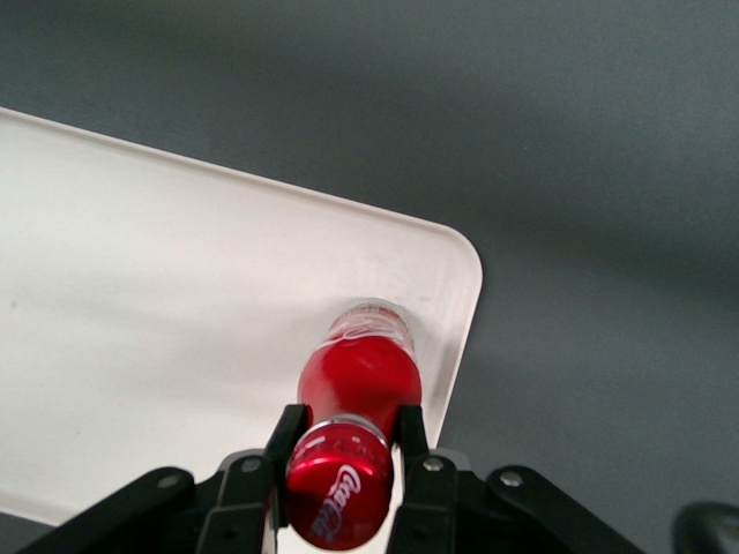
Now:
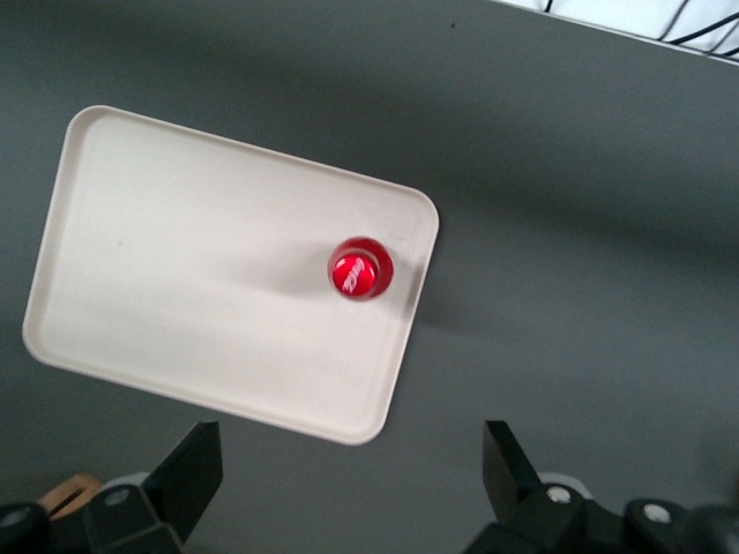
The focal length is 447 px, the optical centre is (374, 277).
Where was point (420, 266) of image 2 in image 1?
[455, 340]
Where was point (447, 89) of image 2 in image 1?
[493, 79]
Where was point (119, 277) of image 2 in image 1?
[10, 355]
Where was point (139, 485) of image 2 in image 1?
on the gripper
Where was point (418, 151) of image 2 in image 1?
[451, 170]
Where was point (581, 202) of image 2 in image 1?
[691, 244]
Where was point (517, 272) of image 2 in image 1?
[598, 348]
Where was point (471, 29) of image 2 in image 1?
out of view
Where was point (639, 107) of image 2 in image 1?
out of view
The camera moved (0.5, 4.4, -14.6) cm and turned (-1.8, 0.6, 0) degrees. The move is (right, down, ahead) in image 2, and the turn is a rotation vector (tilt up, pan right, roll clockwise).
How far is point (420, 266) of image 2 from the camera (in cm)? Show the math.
In image 1: (455, 340)
Lens distortion: small
With the camera's turn undone = (455, 340) rotated by (1.8, -0.6, 0) degrees = (450, 326)
Shift in y = 326 - 266 = 60 px
Pixels from centre = 326 - 277 = 49 px
Depth = (focal length * move down - pixels from centre * move ahead) / shift = (447 * 4.4 - 49 * (-14.6)) / 60 = (1966.8 - (-715.4)) / 60 = 2682.2 / 60 = 44.7 cm
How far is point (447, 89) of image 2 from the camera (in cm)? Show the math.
In image 1: (493, 79)
Lens distortion: small
With the camera's turn undone = (493, 79) rotated by (1.8, -0.6, 0) degrees = (490, 63)
Shift in x = 490 - 447 = 43 px
Pixels from centre = 490 - 374 = 116 px
Depth = (focal length * move right - pixels from centre * move ahead) / shift = (447 * 0.5 - 116 * (-14.6)) / 43 = (223.5 - (-1693.6)) / 43 = 1917.1 / 43 = 44.6 cm
